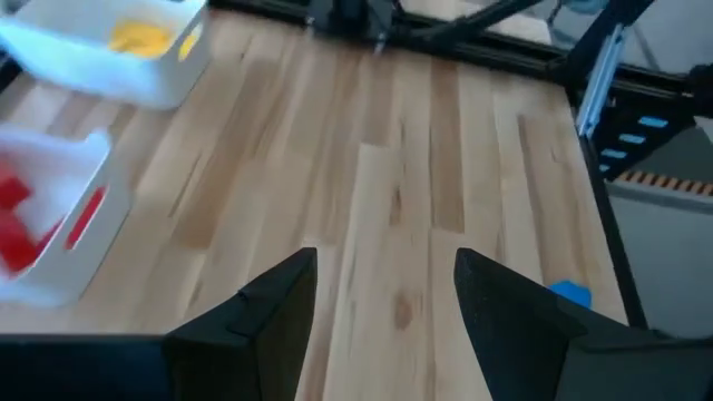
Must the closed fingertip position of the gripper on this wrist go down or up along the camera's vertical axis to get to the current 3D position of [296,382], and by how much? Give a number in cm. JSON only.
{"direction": "down", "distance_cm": 2.3}

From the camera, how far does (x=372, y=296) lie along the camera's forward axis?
0.355 metres

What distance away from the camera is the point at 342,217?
15.52 inches

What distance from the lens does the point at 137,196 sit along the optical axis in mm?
367

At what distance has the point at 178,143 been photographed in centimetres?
40.9

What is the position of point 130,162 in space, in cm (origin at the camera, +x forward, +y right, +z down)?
(38.6, -24.6, -4.5)

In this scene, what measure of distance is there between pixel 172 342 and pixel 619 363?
0.187ft

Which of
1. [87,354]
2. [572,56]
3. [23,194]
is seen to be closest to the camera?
[87,354]

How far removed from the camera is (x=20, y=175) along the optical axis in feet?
1.132

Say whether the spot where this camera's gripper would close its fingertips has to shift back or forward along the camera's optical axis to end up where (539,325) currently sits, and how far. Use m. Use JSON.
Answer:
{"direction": "back", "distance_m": 0.043}

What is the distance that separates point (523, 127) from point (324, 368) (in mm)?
418

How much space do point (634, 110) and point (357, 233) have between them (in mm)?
544

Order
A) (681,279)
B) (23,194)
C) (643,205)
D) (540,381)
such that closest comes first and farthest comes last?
(540,381) < (23,194) < (681,279) < (643,205)

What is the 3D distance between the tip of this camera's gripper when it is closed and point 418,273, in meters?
0.276

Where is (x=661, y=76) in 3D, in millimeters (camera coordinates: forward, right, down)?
(598, 507, -214)

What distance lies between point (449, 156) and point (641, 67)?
1.378 feet

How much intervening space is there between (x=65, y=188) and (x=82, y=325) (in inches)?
5.54

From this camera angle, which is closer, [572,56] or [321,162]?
[321,162]

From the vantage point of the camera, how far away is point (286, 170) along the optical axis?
413mm

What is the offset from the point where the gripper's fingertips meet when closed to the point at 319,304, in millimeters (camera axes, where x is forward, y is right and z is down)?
(233, -48, 77)

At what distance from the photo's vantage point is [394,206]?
0.412m

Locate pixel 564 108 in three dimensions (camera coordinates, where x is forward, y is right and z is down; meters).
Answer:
(0.553, 0.317, -0.147)

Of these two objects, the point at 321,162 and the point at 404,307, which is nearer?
the point at 404,307

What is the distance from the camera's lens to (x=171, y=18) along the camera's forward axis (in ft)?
1.503

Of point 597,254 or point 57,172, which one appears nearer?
point 57,172

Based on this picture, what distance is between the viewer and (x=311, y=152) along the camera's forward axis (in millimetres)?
432

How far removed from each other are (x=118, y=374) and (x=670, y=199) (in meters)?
2.278
